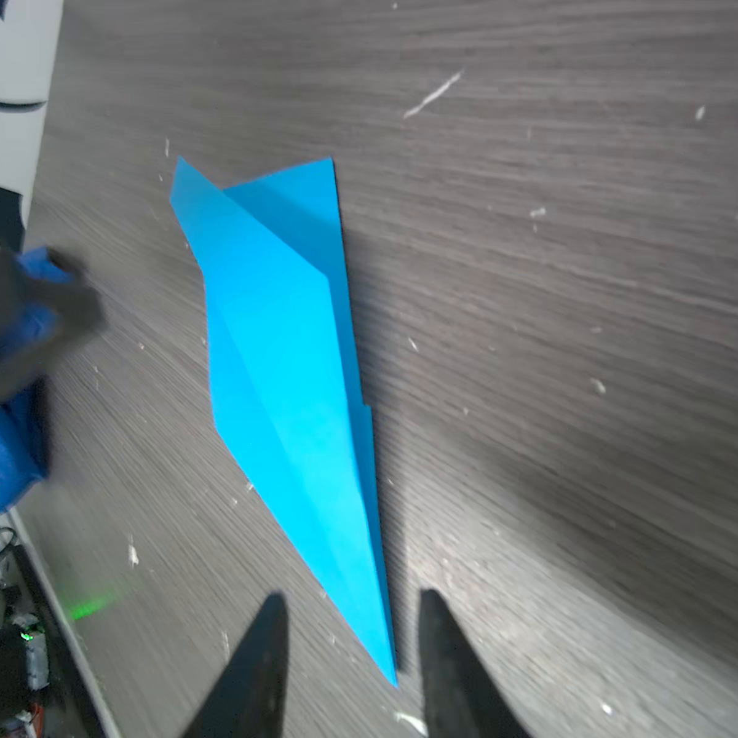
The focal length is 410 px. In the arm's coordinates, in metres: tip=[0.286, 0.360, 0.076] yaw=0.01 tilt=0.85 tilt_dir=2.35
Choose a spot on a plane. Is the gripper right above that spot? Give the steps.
Plane: pixel (288, 383)
Where the gripper would land: (457, 545)
Error right in the image ≈ -0.056 m
Error up in the image ≈ 0.054 m
Image right, in the arm's axes = (cos(yaw), sin(yaw)) = (cos(0.01), sin(0.01)) = (1.000, 0.010)
Image up, in the arm's axes = (-sin(yaw), cos(yaw)) = (-0.010, 1.000)
Move = error right · image right + error up · image up = -0.056 · (1.000, 0.010) + 0.054 · (-0.010, 1.000) = (-0.057, 0.053) m
Target = tip + move = (0.286, 0.360) + (-0.057, 0.053) = (0.229, 0.413) m
Length of the move = √((-0.057)² + 0.053²) = 0.078 m
Lined up (within 0.02 m)? 0.078 ≥ 0.02, so no
